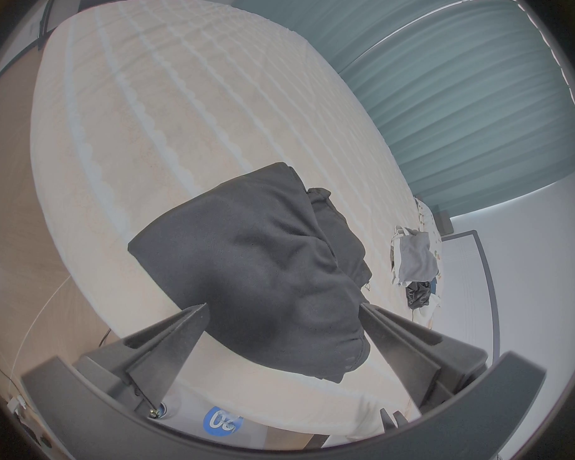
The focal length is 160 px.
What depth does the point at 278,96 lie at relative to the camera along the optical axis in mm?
289

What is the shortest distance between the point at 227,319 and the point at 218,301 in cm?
2.0

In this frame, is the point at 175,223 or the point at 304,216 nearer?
the point at 175,223

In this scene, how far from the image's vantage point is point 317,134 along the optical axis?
13.41 inches

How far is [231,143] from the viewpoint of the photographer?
19.4 cm

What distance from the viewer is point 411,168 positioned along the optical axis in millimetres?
1243

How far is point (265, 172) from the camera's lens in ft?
0.66

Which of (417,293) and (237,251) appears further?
(417,293)

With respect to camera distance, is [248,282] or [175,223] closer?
[175,223]

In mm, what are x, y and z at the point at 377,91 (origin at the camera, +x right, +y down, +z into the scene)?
(767, -1153, 999)

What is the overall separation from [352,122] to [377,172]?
0.23 m

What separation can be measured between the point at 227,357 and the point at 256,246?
119mm

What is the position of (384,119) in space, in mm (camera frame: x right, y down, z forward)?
(849, -950, 1125)

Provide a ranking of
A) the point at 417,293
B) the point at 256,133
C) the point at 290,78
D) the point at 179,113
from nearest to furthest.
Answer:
the point at 179,113, the point at 256,133, the point at 290,78, the point at 417,293

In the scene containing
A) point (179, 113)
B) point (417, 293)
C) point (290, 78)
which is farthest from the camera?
point (417, 293)

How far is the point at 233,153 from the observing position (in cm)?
19.3

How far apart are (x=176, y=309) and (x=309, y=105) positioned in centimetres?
49.3

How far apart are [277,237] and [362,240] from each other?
0.782ft

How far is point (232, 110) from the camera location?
207 millimetres

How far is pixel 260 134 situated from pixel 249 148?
0.04 metres

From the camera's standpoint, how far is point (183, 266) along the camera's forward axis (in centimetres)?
12.5

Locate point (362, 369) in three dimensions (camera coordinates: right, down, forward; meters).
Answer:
(0.154, 0.285, 0.253)

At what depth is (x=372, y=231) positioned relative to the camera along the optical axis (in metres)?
0.39
